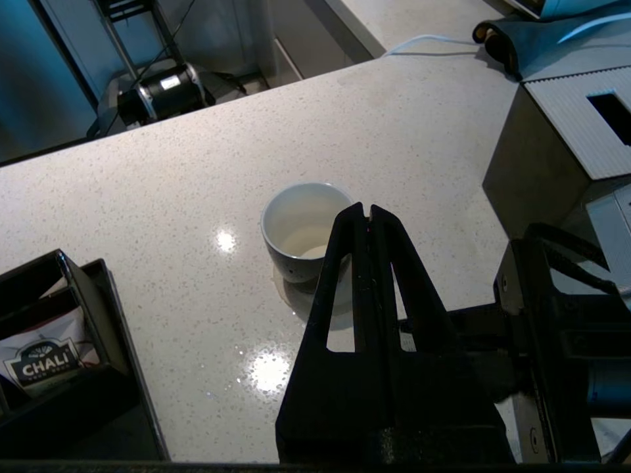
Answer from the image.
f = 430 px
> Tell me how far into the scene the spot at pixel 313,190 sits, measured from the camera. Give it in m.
0.426 m or so.
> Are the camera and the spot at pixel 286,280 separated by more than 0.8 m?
No
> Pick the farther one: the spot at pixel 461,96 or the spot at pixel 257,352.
The spot at pixel 461,96 lies farther out.
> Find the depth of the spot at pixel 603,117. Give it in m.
Around 0.399 m.
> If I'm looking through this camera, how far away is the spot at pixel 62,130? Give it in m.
Approximately 1.785 m.
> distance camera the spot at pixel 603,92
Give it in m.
Somewhere near 0.396 m.
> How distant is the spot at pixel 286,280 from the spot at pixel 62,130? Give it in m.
They're about 1.726 m apart.
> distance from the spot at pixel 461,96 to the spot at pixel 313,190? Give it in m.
About 0.335 m.
